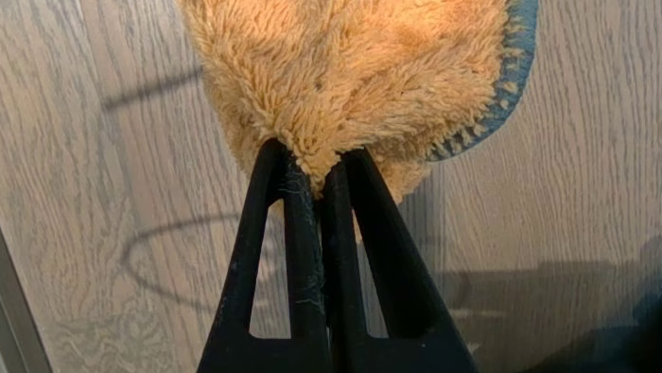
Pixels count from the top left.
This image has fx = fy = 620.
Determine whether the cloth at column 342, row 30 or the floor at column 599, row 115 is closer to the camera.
cloth
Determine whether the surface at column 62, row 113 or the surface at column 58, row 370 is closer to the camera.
surface at column 62, row 113
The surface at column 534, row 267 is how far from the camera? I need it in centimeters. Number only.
54.6
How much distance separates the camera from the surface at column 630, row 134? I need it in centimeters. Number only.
50.0
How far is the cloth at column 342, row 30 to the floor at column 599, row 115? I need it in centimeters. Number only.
41.3
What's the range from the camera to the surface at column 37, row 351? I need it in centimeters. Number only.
53.7
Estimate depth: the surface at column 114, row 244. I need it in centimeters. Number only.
50.8
